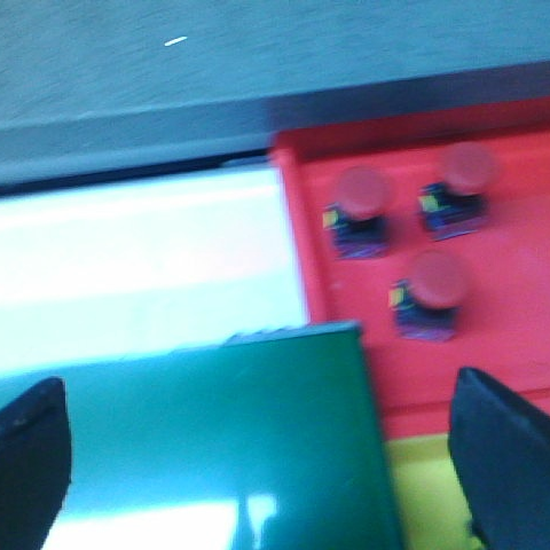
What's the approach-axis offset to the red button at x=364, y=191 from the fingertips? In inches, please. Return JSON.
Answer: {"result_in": 10.1}
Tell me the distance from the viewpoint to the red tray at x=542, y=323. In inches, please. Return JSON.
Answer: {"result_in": 15.5}
